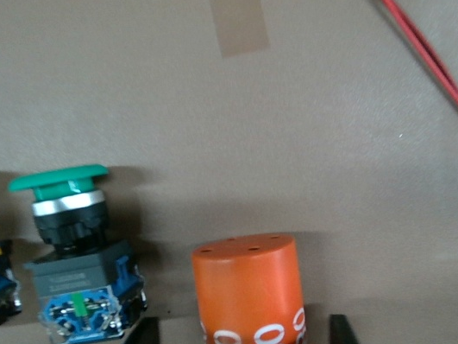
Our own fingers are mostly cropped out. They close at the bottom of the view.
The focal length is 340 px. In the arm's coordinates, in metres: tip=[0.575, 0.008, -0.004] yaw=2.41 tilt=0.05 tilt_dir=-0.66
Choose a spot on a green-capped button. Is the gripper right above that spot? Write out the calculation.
Green-capped button: at (70, 250)
Spot straight below the gripper: (245, 327)
Offset right in the picture ≈ -0.076 m
Offset up in the picture ≈ 0.044 m
Picture right, in the arm's axes = (cos(yaw), sin(yaw)) = (cos(2.41), sin(2.41)) = (-0.744, 0.668)
Picture up, in the arm's axes = (-sin(yaw), cos(yaw)) = (-0.668, -0.744)
Move = offset right * picture right + offset up * picture up = -0.076 * (-0.744, 0.668) + 0.044 * (-0.668, -0.744) = (0.027, -0.084) m
New position = tip + move = (0.575, 0.008) + (0.027, -0.084) = (0.602, -0.076) m
Distance to move = sqrt(0.027^2 + (-0.084)^2) = 0.088 m
Lined up (within 0.02 m)? 0.088 >= 0.02, so no
